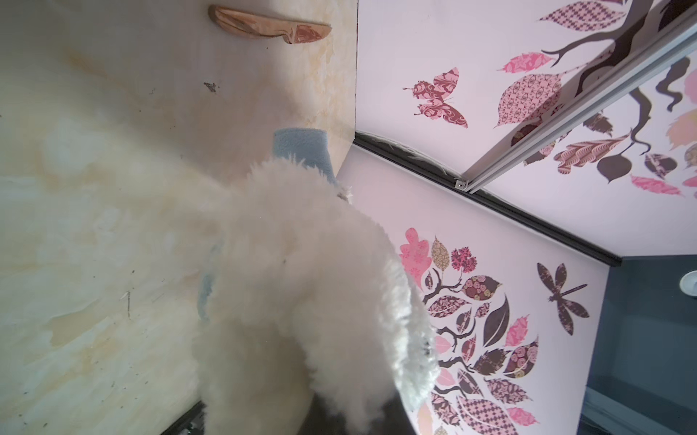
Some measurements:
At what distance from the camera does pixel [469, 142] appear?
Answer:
The depth is 67.8 centimetres.
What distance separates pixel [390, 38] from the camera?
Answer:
It's roughly 49.5 centimetres from the lens.
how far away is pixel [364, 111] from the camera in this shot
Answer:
That's 75.8 centimetres.
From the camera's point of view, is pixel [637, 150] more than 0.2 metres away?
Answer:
Yes.
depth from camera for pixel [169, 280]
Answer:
The depth is 25.1 centimetres.
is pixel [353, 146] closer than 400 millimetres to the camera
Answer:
No.
